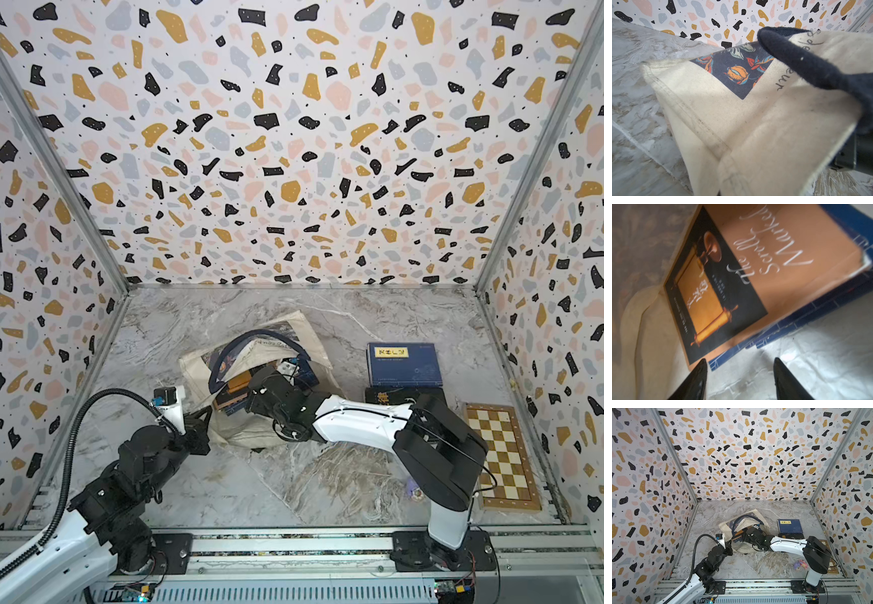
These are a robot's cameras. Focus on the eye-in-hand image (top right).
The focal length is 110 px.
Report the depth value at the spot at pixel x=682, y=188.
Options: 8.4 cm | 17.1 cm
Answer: 17.1 cm
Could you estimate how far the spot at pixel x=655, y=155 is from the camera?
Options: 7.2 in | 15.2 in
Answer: 7.2 in
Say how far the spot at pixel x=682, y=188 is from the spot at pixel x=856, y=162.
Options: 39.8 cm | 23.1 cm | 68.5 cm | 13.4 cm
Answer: 23.1 cm
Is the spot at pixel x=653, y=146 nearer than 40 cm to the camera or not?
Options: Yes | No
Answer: Yes
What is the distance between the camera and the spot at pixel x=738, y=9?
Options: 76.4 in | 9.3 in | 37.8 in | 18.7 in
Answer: 18.7 in
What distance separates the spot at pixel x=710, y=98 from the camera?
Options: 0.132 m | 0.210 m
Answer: 0.132 m
